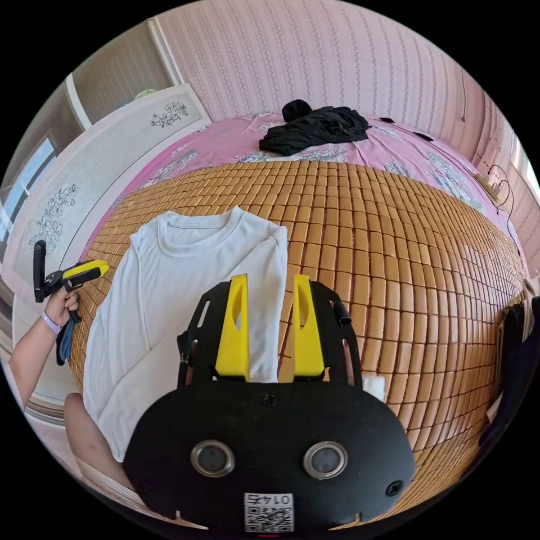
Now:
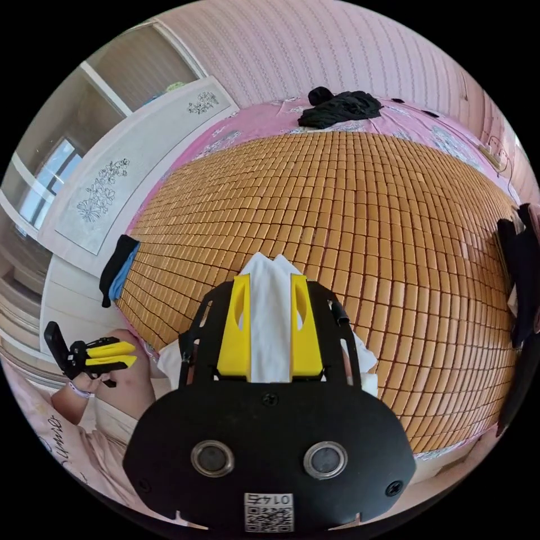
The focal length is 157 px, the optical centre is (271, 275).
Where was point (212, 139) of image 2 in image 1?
[169, 159]
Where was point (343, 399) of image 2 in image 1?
on the gripper
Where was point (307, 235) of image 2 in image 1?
hidden
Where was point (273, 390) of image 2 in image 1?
on the gripper
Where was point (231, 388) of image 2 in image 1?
on the gripper
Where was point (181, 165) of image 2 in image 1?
[130, 194]
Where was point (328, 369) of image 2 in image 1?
on the gripper
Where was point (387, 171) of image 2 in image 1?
[377, 245]
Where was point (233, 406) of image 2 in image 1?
on the gripper
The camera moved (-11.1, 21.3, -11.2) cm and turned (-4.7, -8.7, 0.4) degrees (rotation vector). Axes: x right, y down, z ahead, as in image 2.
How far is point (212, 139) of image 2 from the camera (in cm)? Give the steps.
Match in image 1: (169, 159)
Lens distortion: too large to triangulate
Depth ~ 85.2 cm
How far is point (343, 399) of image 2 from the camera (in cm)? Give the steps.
Match in image 1: it moves with the camera, so can't triangulate
Depth ~ 4.2 cm
